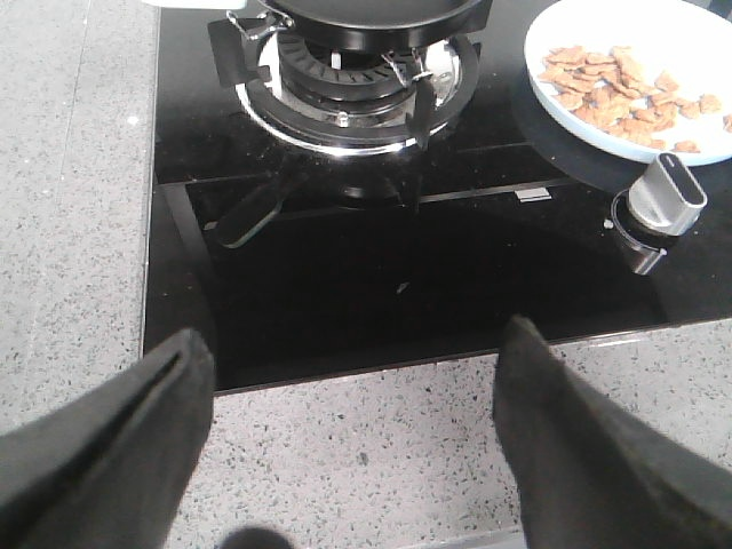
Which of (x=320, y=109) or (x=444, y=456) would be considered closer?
(x=444, y=456)

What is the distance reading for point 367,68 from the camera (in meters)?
0.38

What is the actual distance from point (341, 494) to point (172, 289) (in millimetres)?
148

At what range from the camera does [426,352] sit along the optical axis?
1.002 feet

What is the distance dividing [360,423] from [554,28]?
13.60 inches

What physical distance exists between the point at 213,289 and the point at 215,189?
7.7 cm

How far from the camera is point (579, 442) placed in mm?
85

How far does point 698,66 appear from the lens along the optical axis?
44.0 cm

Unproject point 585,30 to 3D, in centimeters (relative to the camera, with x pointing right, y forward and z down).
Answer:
(17.8, 46.1, -17.8)

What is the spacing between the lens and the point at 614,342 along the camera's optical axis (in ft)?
1.02

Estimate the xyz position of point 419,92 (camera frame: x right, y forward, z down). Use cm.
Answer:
(3.3, 35.0, -9.8)

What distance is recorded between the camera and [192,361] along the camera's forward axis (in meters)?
0.10

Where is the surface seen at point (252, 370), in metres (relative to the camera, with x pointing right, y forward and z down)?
(-0.061, 0.298, 0.064)

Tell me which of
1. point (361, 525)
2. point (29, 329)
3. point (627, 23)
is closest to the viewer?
point (361, 525)

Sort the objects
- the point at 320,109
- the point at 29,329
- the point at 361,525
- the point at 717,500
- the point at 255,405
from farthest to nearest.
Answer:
the point at 320,109 > the point at 29,329 > the point at 255,405 > the point at 361,525 > the point at 717,500

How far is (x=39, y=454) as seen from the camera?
0.218 feet

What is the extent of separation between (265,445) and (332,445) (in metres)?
0.03

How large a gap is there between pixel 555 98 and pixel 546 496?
36.3 centimetres

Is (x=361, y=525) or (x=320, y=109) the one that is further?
(x=320, y=109)

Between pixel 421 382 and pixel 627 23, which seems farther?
pixel 627 23

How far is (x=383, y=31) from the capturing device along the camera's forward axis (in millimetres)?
323

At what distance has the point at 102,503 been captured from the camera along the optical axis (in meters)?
0.07

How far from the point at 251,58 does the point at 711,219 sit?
32.3 cm
